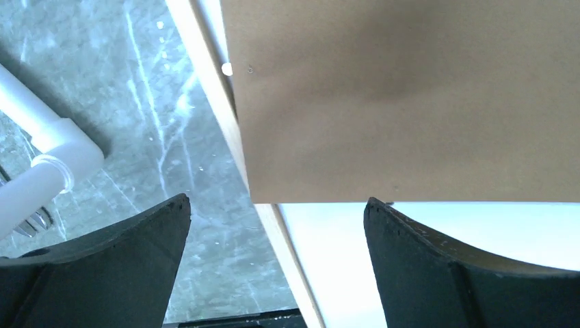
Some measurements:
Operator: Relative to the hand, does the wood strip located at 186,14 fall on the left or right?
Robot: Left
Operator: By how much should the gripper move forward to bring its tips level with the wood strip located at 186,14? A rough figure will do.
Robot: 12 cm
